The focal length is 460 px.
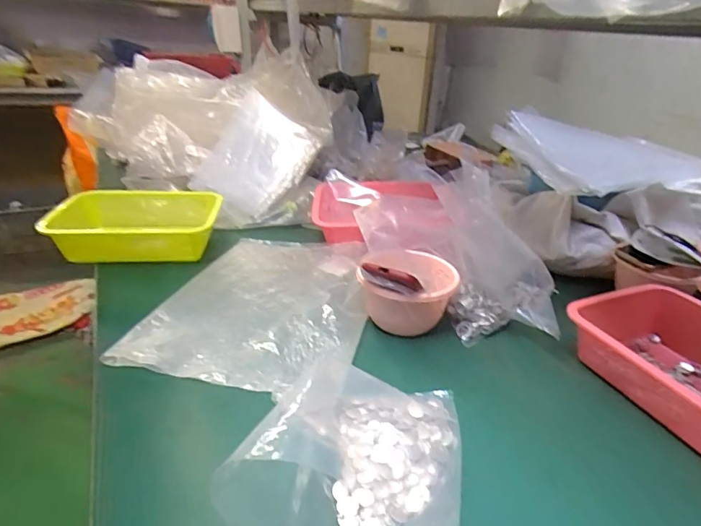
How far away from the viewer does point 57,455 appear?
1440 millimetres

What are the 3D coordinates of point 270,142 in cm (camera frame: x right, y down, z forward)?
(-17.0, -26.0, 101.7)

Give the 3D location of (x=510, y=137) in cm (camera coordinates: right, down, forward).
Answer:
(32.7, -25.6, 91.3)

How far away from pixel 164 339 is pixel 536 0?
607 mm

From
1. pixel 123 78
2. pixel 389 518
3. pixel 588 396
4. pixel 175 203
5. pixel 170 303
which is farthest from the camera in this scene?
pixel 123 78

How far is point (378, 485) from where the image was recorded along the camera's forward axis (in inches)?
17.21

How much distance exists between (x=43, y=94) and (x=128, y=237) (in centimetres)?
204.3

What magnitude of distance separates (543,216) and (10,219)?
2.523m

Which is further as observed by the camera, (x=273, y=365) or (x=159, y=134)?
(x=159, y=134)

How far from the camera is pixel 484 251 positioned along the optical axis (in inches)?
31.64

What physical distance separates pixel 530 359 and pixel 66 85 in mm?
2619

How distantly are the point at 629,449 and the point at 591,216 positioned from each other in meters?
0.454

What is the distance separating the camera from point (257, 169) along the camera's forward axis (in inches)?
40.96

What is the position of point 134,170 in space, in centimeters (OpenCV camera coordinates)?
(-48.1, -20.8, 108.9)

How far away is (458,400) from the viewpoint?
22.93 inches

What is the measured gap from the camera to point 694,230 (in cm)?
88.0

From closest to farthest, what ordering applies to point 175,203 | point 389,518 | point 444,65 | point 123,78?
point 389,518 < point 175,203 < point 123,78 < point 444,65

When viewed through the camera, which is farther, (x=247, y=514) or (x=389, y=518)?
(x=389, y=518)

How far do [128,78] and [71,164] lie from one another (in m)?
0.615

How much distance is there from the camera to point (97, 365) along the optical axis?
608 millimetres

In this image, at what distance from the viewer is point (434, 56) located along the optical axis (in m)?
2.635

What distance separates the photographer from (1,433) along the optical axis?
58.46 inches
